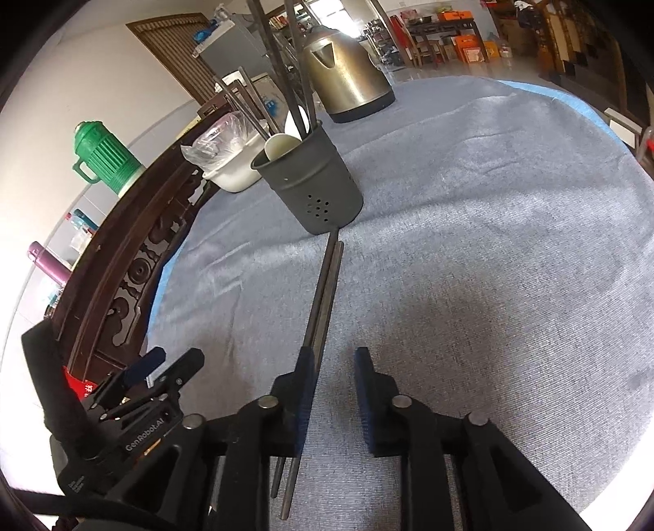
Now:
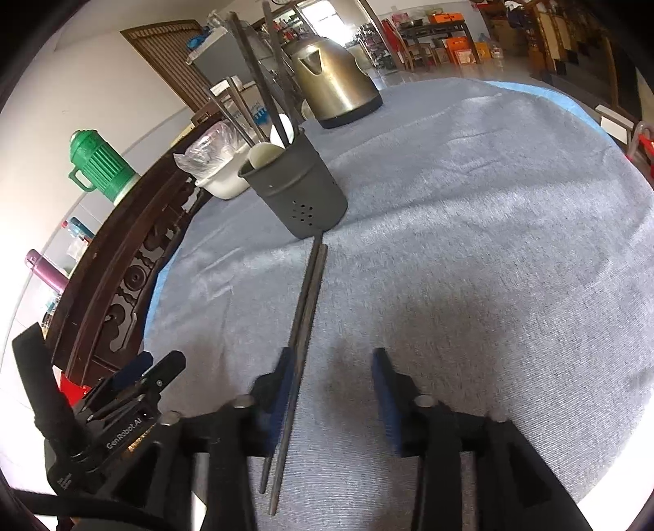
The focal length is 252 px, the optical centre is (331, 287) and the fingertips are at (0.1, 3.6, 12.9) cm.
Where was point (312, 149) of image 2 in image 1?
[329, 143]
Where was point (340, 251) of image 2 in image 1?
[356, 249]
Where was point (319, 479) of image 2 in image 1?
[334, 485]
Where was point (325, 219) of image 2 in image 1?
[341, 215]
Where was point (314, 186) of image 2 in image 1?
[331, 181]
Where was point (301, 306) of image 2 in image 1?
[316, 305]
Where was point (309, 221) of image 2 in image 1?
[324, 217]
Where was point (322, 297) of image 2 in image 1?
[339, 296]
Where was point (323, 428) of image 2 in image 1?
[340, 433]
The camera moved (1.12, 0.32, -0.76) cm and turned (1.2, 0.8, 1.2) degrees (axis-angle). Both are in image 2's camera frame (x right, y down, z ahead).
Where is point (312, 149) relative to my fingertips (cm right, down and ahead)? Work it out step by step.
Match in image 1: (329, 143)
Lens distortion: too large to triangulate
Depth by eye ≈ 21.6 cm
Right of the camera ≈ -1.9 cm
Down from the camera ≈ -13.3 cm
Offset = (right, down, depth) − fingertips = (-1.9, -13.3, 21.6) − (0.1, 3.6, 12.9) = (-2.0, -16.9, 8.7) cm
If I closed now, would that point be between the fingertips? no
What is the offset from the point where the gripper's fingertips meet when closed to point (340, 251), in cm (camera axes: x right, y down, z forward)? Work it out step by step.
Match in image 1: (356, 249)
Lens distortion: small
Without the rotation = (356, 249) rotated by (-1.2, -0.8, -1.2) degrees = (352, 254)
Parallax in x = 352 − 340 = 12 px
Pixels from centre = 352 − 331 = 21 px
Depth = (focal length × move right − pixels from centre × move ahead) ÷ parallax = (252 × 1.12 − 21 × (-0.76)) ÷ 12 = (282.24 − (-15.96)) ÷ 12 = 298.2 ÷ 12 = 24.8 cm
Right of the camera = (x − centre x) × depth ÷ focal length = (340 − 331) × 24.8 ÷ 252 = 0.9 cm
Down from the camera = (y − centre y) × depth ÷ focal length = (251 − 287) × 24.8 ÷ 252 = -3.5 cm
Offset = (right, down, depth) − fingertips = (0.9, -3.5, 24.8) − (0.1, 3.6, 12.9) = (0.8, -7.1, 11.9) cm
If I closed now, would that point be between the fingertips? no
